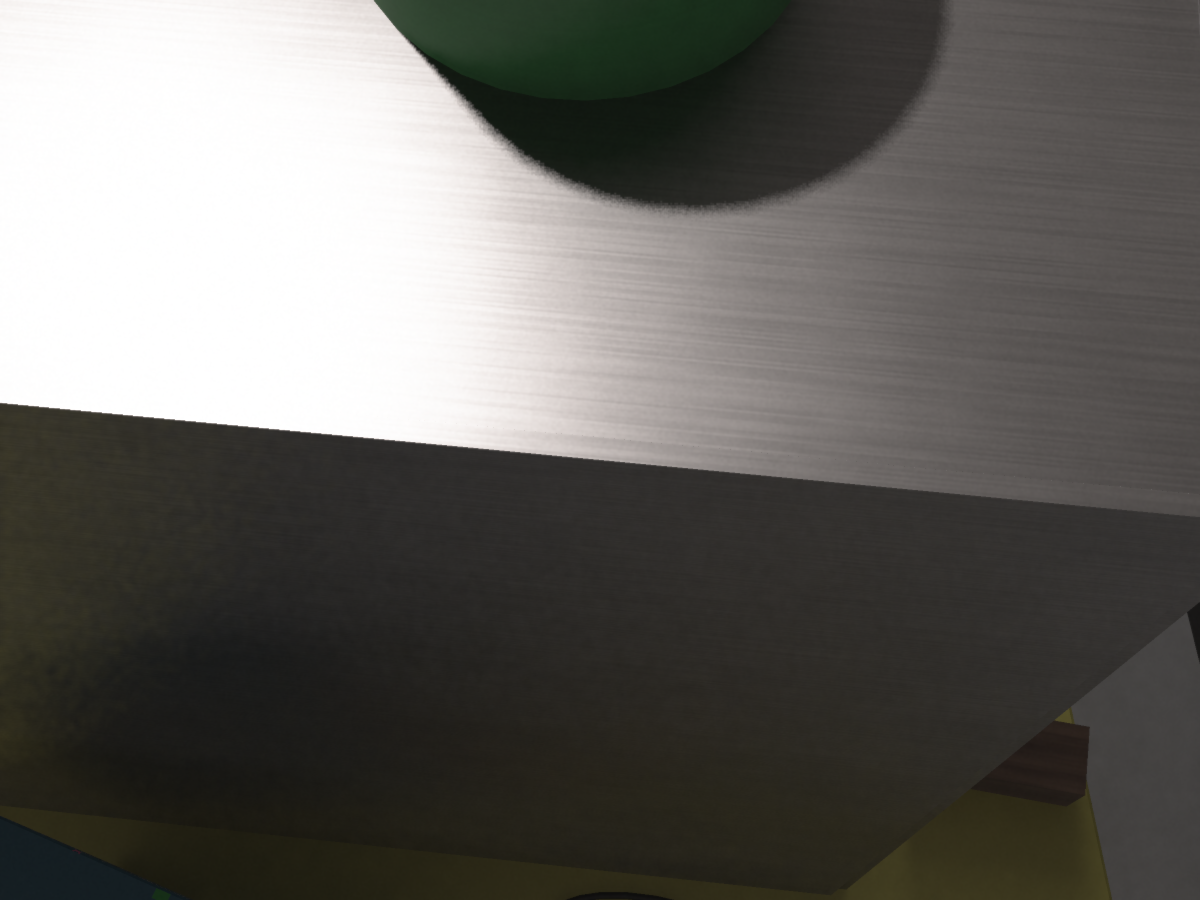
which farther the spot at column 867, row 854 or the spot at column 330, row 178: the spot at column 867, row 854
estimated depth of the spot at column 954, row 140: 277 millimeters
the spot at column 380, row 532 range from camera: 302 millimeters
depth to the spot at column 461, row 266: 268 millimeters
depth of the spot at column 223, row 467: 277 millimeters
